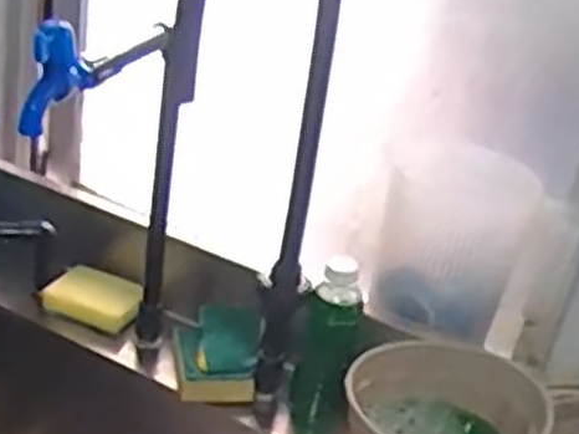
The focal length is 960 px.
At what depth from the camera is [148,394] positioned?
1214 mm

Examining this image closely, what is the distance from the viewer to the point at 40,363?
114.1 centimetres

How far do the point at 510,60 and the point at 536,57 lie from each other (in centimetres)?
2.5

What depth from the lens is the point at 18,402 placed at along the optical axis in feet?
3.828

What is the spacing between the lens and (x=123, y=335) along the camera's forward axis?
1.034m

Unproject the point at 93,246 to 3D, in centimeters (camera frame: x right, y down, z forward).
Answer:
(-22.5, 3.4, 108.6)

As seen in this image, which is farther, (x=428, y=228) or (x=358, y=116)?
(x=358, y=116)

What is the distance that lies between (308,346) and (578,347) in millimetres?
276

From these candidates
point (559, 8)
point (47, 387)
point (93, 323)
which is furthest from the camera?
point (47, 387)

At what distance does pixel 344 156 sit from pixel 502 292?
0.223 metres

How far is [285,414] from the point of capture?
99.0cm

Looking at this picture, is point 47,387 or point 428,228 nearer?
point 428,228

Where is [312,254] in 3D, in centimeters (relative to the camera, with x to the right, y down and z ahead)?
(2.5, 4.3, 109.4)

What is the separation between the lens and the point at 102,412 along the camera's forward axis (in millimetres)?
1209

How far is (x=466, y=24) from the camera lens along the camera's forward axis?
0.982m

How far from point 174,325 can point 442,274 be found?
11.09 inches

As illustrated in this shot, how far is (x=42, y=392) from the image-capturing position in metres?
1.172

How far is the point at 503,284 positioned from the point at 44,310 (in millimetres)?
487

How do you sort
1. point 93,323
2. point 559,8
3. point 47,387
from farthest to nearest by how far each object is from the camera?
point 47,387 → point 93,323 → point 559,8

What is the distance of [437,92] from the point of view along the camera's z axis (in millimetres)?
1002

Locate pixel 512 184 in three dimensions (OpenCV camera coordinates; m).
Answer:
(0.211, -0.030, 0.956)

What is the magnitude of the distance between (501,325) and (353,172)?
0.750 feet
